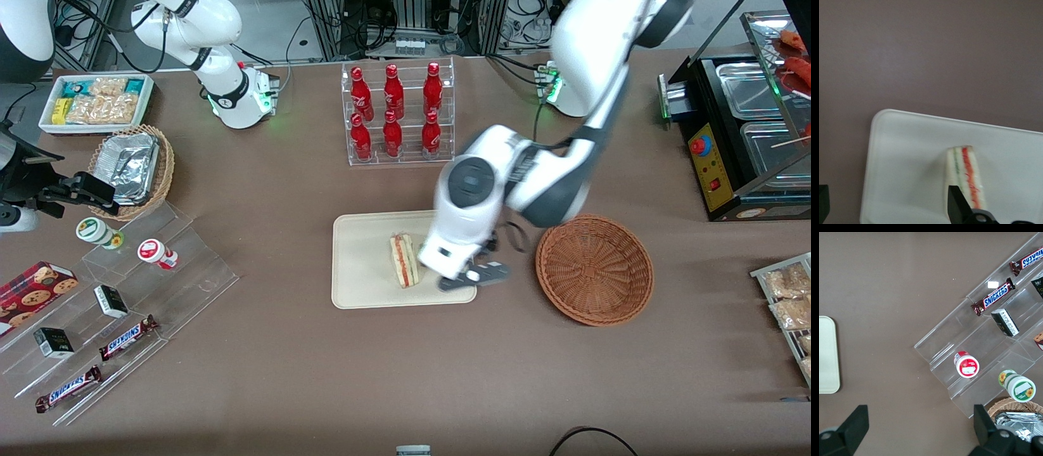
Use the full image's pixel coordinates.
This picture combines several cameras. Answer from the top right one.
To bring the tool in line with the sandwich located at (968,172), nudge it right.
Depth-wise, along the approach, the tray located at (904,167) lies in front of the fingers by 0.226 m.
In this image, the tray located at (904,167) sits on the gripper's right.
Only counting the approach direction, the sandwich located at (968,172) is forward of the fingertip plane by 0.183 m.
